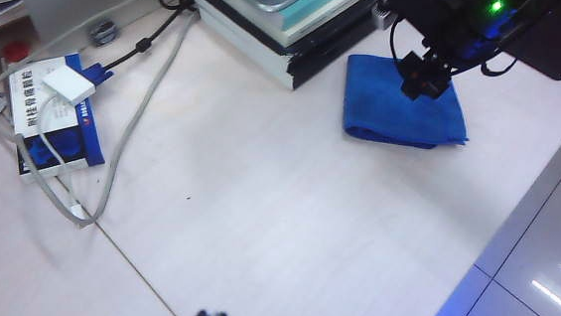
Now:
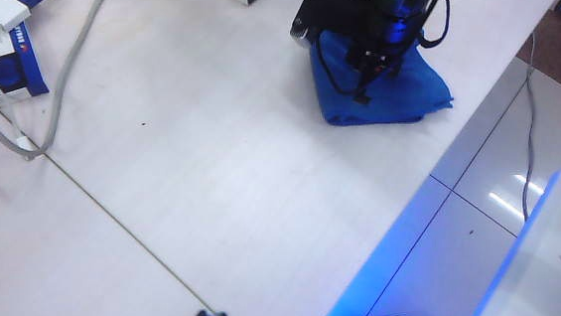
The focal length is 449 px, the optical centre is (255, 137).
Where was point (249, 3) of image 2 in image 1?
[294, 88]
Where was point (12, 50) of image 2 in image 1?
[76, 123]
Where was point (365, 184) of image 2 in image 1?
[405, 273]
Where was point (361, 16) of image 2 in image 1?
moved
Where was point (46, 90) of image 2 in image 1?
[102, 161]
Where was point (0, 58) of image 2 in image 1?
[64, 129]
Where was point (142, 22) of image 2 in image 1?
[194, 101]
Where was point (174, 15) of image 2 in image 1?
[223, 96]
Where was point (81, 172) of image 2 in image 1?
[128, 242]
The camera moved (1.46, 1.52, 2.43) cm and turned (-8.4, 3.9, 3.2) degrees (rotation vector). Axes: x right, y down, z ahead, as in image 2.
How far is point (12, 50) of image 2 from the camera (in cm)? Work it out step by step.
Same point in image 1: (76, 123)
Lens distortion: small
With the camera's turn undone = (76, 123) rotated by (8.4, -3.9, -3.2) degrees = (34, 66)
Disparity in x = 34 − 12 = 22 px
Pixels from centre = 34 − 255 = -221 px
Depth = (focal length × move right − pixels from centre × move ahead) ÷ disparity = (449 × 1.46 − (-221) × 2.43) ÷ 22 = (655.54 − (-537.03)) ÷ 22 = 1192.57 ÷ 22 = 54.2 cm
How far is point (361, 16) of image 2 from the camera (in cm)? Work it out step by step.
Same point in image 1: it moved, so can't triangulate
Depth by eye ≈ 45.9 cm
